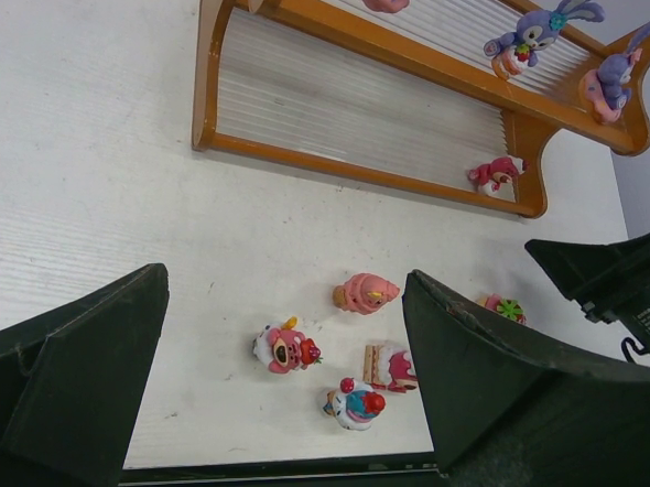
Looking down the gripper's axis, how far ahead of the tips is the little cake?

7.6 centimeters

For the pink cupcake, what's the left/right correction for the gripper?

6.3 centimeters right

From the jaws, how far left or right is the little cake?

9.3 centimeters right

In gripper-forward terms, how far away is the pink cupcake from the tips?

11.4 centimeters

